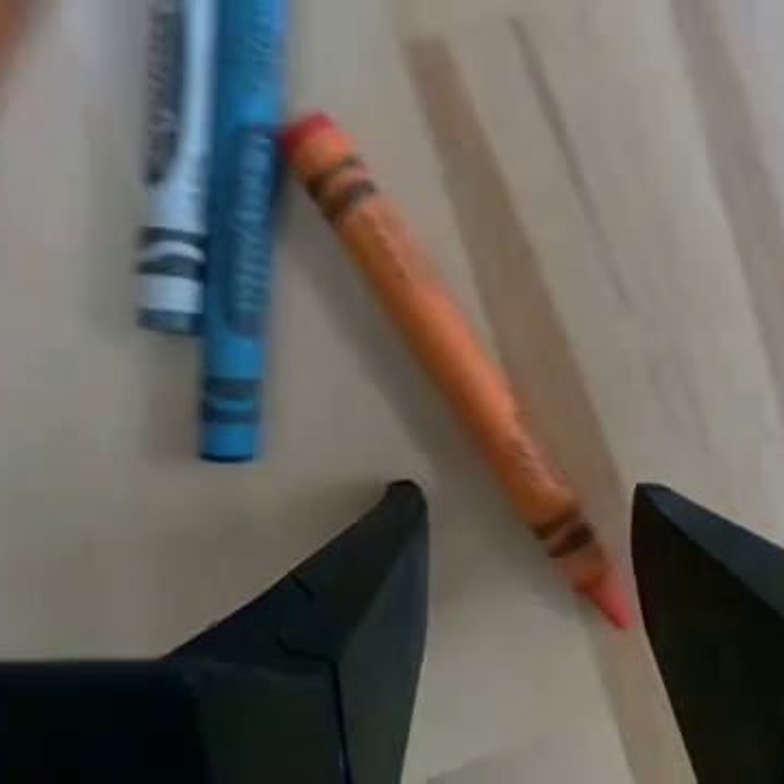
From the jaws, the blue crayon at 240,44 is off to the left as seen in the photo.
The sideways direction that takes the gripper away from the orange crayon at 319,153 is right.
